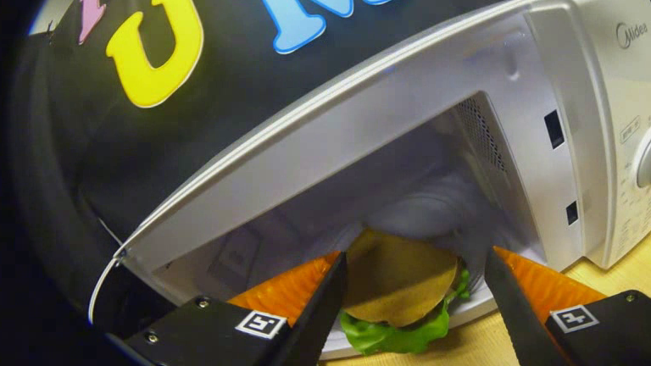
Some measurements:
(1) Compute the norm of the vector from point <230, 76> to the white microwave at <595, 110>.
Solution: Roughly 59.8 cm.
(2) Guess how far the white microwave at <595, 110> is from the lens.
Solution: About 7.4 cm.
(3) What depth does the camera see the burger at <396, 284> at?
Solution: Approximately 18.5 cm.
(4) Estimate how far from the lens point <545, 68> is.
Solution: The camera is 8.3 cm from point <545, 68>.
(5) Please tell me the depth of the orange plate at <281, 295> as seen from the camera.
Solution: Its depth is about 11.2 cm.
(6) Compare the depth of point <333, 1> and point <614, 251>; which is closer to the camera?
Solution: Point <614, 251> is closest.
(7) Say the depth of point <334, 145>.
Solution: I'd estimate 11.2 cm.
